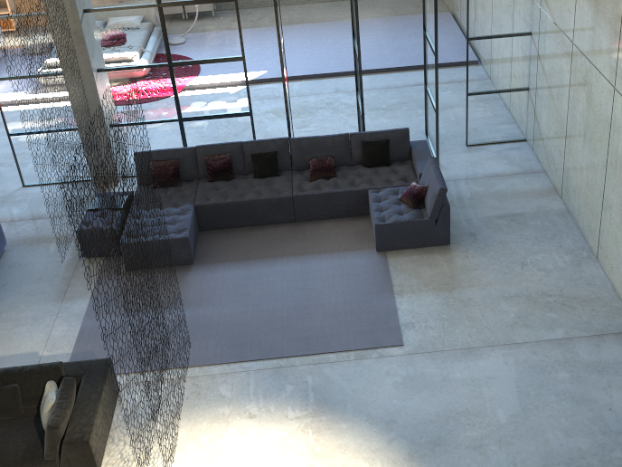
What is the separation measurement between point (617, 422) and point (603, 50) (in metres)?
3.92

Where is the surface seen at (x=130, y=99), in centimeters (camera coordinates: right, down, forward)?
(-264, -197, 1163)

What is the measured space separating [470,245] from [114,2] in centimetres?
584

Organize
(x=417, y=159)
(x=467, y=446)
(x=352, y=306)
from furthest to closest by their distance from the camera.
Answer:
(x=417, y=159)
(x=352, y=306)
(x=467, y=446)

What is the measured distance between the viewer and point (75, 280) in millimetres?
10228

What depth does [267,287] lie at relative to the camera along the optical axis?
9.72 m

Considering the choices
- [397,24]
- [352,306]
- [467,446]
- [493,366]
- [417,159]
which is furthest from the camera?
[397,24]

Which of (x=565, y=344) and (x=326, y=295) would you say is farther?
(x=326, y=295)

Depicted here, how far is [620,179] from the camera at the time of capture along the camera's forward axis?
27.8 ft

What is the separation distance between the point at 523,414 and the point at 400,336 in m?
1.61

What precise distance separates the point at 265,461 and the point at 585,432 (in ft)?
9.76

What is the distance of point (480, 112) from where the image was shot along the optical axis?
1193cm

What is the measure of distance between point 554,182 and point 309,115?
4.56 metres

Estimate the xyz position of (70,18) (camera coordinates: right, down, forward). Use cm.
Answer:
(-325, -290, 1065)

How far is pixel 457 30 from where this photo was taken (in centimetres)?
1626

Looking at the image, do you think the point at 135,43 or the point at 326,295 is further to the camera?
the point at 135,43

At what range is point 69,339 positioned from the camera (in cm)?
928

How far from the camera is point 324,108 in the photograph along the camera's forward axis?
13.8m

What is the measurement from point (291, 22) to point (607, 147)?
10.6m

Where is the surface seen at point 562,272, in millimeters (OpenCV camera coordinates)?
(3009, 469, 9426)

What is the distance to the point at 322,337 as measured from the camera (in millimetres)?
8889

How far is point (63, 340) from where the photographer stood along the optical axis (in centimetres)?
928
